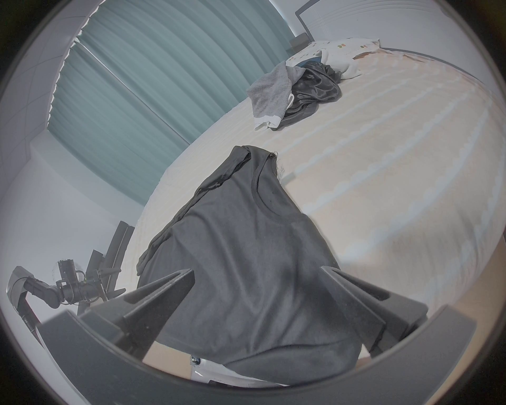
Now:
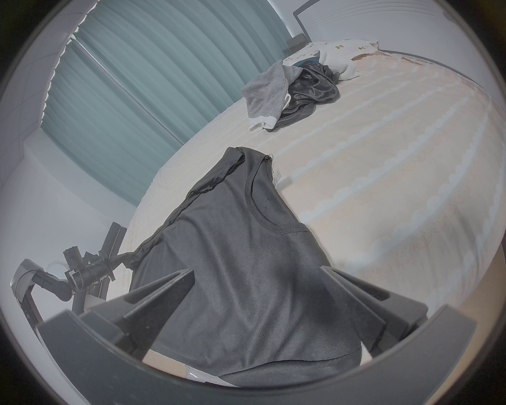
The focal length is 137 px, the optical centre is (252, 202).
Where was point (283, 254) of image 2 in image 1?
[286, 243]
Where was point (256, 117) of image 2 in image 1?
[261, 117]
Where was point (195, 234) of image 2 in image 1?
[204, 228]
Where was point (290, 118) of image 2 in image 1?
[294, 117]
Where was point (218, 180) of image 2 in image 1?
[225, 177]
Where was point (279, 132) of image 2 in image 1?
[283, 131]
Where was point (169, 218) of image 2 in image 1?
[177, 214]
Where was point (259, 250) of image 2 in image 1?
[264, 239]
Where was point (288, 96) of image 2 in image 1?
[292, 96]
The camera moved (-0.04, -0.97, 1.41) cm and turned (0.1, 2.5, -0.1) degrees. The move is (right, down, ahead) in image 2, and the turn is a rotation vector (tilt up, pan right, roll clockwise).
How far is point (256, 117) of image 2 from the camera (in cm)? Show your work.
Same point in image 1: (261, 117)
Lens distortion: too large to triangulate
Depth ≈ 37.3 cm
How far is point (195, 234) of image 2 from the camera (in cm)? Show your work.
Same point in image 1: (204, 228)
Lens distortion: small
With the camera's turn undone = (204, 228) rotated by (-0.1, -2.5, 0.1) degrees = (197, 229)
Parallax in y = 229 − 234 = -5 px, too small to triangulate
Depth ≈ 26.5 cm
